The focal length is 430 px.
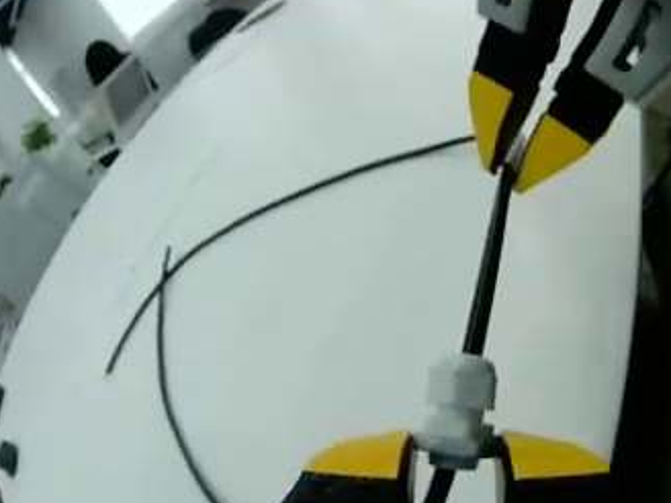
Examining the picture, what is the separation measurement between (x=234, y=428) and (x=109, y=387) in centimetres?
23.9

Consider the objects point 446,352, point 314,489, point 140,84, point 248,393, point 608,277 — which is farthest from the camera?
point 140,84

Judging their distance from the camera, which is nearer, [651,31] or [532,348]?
[651,31]

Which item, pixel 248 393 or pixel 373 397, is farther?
pixel 248 393

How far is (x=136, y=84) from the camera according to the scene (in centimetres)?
210.7

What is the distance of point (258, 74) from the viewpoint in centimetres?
76.9

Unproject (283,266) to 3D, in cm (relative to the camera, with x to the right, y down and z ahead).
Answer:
(-4.6, 1.3, 38.0)

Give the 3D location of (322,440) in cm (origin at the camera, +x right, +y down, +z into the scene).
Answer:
(-1.4, 12.0, 26.0)

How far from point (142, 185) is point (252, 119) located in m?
0.29

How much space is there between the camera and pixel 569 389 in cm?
19.2

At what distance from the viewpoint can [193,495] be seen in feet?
0.96

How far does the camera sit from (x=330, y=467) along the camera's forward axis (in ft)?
0.28

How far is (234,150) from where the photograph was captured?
0.60 meters

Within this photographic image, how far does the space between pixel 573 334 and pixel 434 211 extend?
0.478 ft

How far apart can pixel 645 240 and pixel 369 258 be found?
7.79 inches

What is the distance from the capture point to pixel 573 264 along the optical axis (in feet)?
0.75

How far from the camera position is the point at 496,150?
16.5 centimetres

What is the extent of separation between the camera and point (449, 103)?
1.283 ft

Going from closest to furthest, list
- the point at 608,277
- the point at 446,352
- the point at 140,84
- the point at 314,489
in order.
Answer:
the point at 314,489
the point at 608,277
the point at 446,352
the point at 140,84

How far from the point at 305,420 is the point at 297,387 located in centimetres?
2.7

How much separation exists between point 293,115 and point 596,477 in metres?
0.55

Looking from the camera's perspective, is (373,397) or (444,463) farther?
(373,397)

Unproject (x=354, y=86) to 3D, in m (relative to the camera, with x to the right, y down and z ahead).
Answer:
(0.017, -0.205, 0.516)
